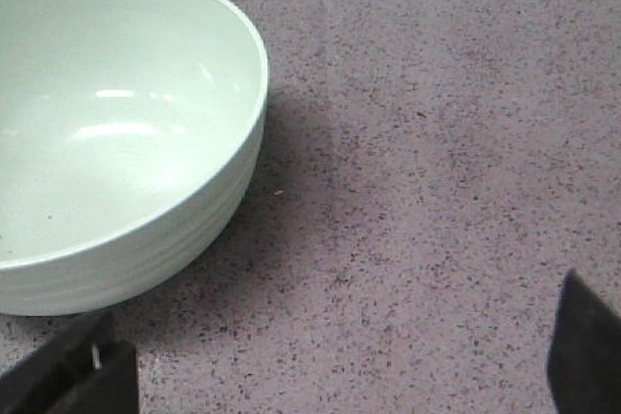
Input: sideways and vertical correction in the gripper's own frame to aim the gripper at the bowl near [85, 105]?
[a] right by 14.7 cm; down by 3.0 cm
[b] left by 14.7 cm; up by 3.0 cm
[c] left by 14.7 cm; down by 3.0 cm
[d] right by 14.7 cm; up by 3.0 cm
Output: [c] left by 14.7 cm; down by 3.0 cm
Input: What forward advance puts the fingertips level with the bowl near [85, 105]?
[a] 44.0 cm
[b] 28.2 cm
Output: [b] 28.2 cm
